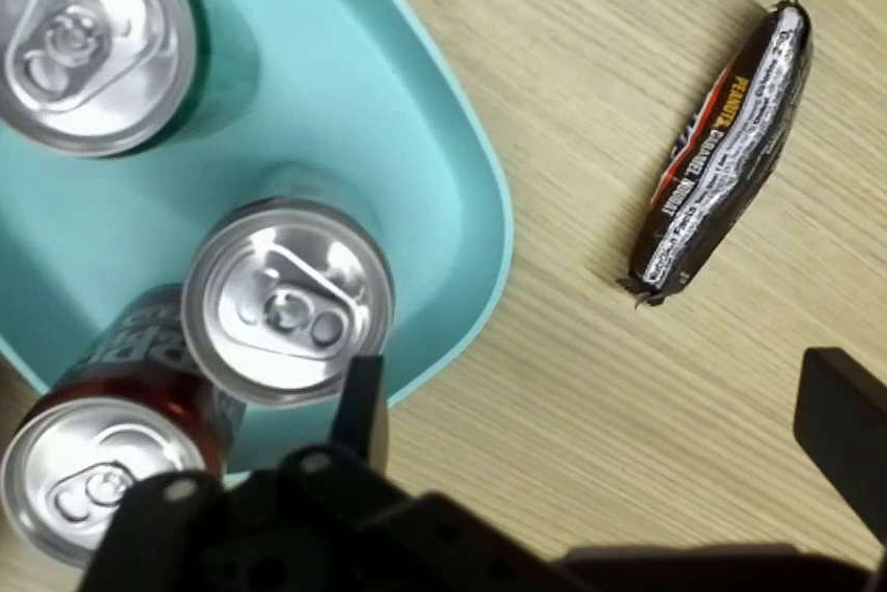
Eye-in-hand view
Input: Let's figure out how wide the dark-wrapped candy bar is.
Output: Around 1.5 inches.
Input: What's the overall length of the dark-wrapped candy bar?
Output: Around 4.7 inches.
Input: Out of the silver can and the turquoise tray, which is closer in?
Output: The silver can.
